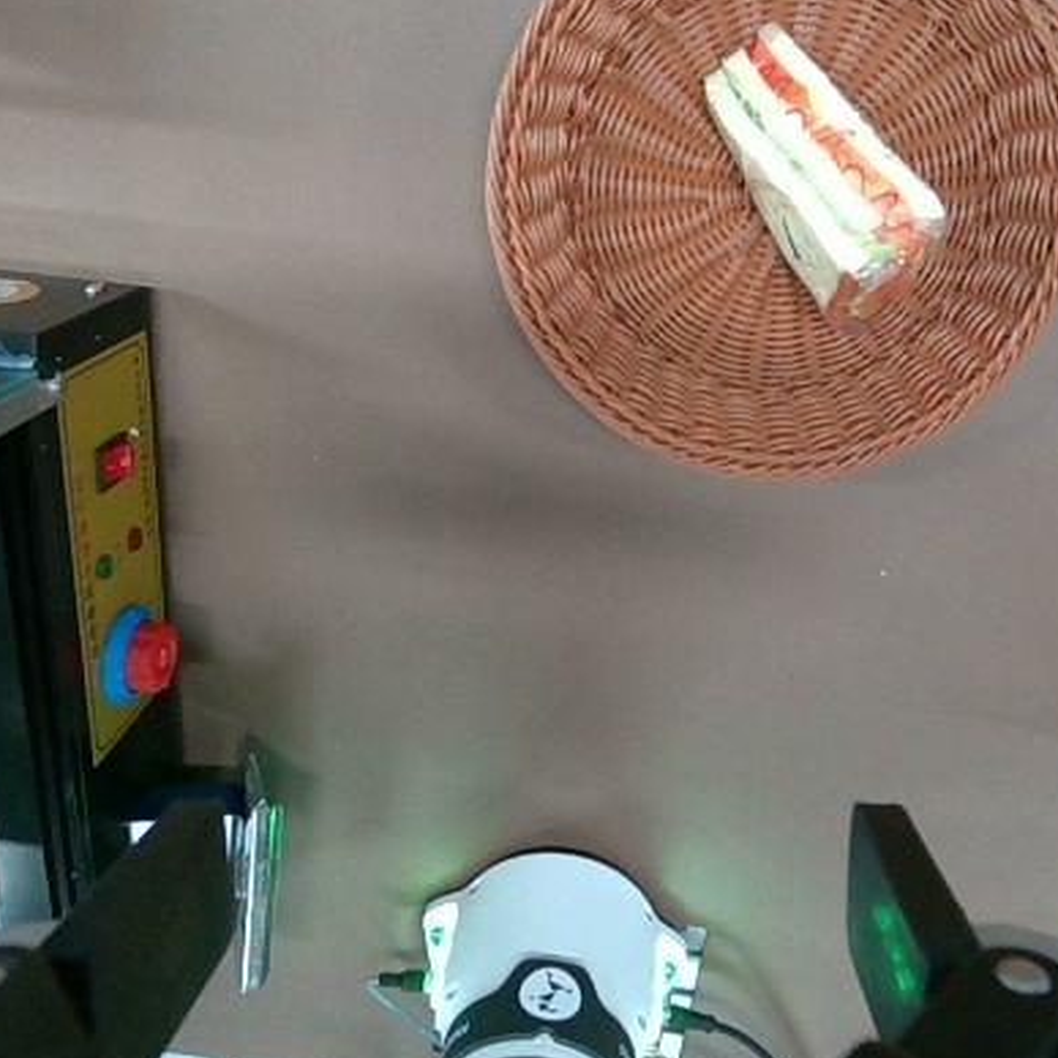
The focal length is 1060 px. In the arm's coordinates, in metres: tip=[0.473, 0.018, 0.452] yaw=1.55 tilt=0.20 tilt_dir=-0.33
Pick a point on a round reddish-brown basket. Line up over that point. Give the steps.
Round reddish-brown basket: pixel (623, 279)
Where the gripper would land: (646, 298)
Error right in the picture: about -0.012 m
Error up in the picture: about 0.011 m
Picture right, in the arm's axes = (cos(yaw), sin(yaw)) = (cos(1.55), sin(1.55)) = (0.021, 1.000)
Picture up, in the arm's axes = (-sin(yaw), cos(yaw)) = (-1.000, 0.021)
Move = error right * picture right + error up * picture up = -0.012 * (0.021, 1.000) + 0.011 * (-1.000, 0.021) = (-0.011, -0.012) m
New position = tip + move = (0.473, 0.018) + (-0.011, -0.012) = (0.462, 0.006) m
Length of the move = sqrt((-0.011)^2 + (-0.012)^2) = 0.016 m
Lined up before the move (within 0.02 m)? 0.016 < 0.02, so yes
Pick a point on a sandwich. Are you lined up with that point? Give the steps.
Sandwich: pixel (824, 184)
Where the gripper would land: (646, 298)
Error right in the picture: about 0.081 m
Error up in the picture: about 0.068 m
Picture right, in the arm's axes = (cos(yaw), sin(yaw)) = (cos(1.55), sin(1.55)) = (0.021, 1.000)
Picture up, in the arm's axes = (-sin(yaw), cos(yaw)) = (-1.000, 0.021)
Move = error right * picture right + error up * picture up = 0.081 * (0.021, 1.000) + 0.068 * (-1.000, 0.021) = (-0.066, 0.082) m
New position = tip + move = (0.473, 0.018) + (-0.066, 0.082) = (0.407, 0.100) m
Length of the move = sqrt((-0.066)^2 + 0.082^2) = 0.105 m
Lined up (within 0.02 m)? 0.105 >= 0.02, so no
